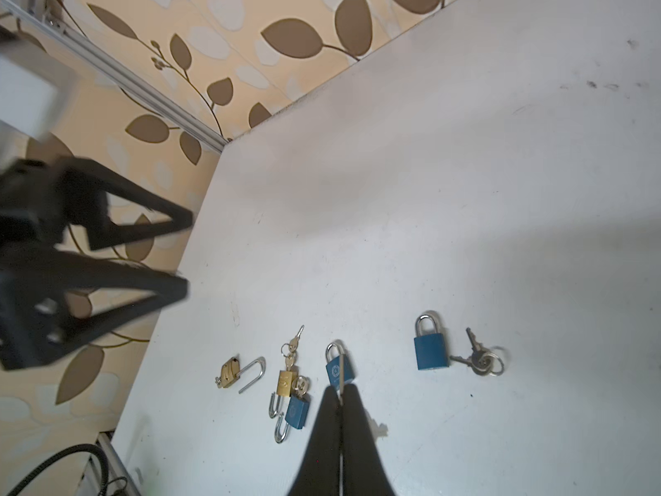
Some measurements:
Query: How far back from the lens is the small silver key at pixel column 341, row 366?
Result: approximately 27.0 cm
Query: How far back from the lens is point column 345, row 288?
Result: approximately 32.2 cm
Query: How far back from the lens is point column 168, row 104?
Result: approximately 75.2 cm
Query: How far back from the lens is point column 496, row 180?
Result: approximately 24.7 cm
Query: How far back from the lens is point column 328, row 304?
Result: approximately 33.0 cm
Query: How far back from the lens is point column 343, row 110?
Result: approximately 45.8 cm
Query: Of point column 34, row 27 and point column 576, row 288, which sits deeper in the scene?
Result: point column 34, row 27
